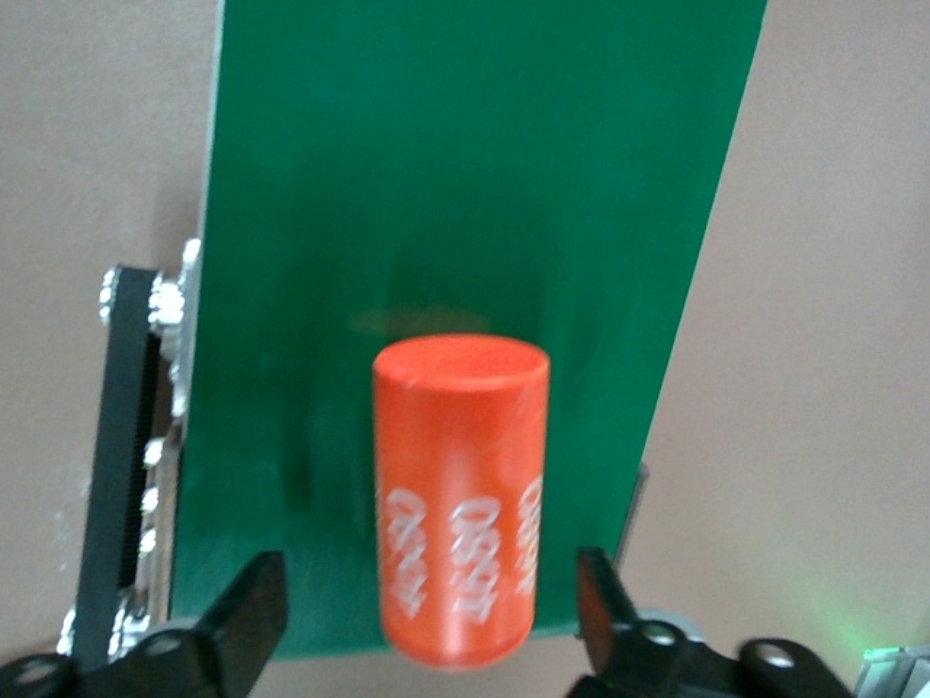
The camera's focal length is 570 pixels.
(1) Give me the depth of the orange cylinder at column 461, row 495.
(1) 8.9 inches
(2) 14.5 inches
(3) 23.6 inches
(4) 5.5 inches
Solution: 4
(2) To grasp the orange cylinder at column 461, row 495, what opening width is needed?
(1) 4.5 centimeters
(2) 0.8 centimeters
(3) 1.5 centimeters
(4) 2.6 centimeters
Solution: 1
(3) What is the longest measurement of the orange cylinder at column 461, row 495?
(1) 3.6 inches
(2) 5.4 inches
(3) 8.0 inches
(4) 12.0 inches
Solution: 1
